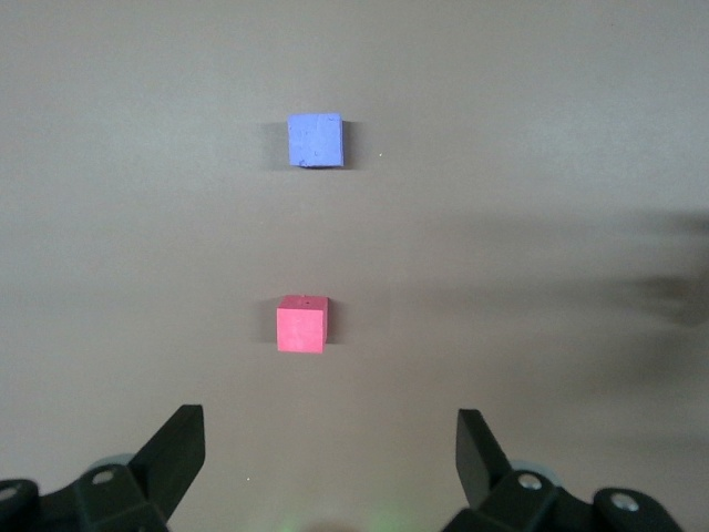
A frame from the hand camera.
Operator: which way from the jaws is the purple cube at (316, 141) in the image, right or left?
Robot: left
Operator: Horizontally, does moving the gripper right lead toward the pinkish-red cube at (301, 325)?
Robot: nope
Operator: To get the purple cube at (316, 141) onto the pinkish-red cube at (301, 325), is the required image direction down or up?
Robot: down
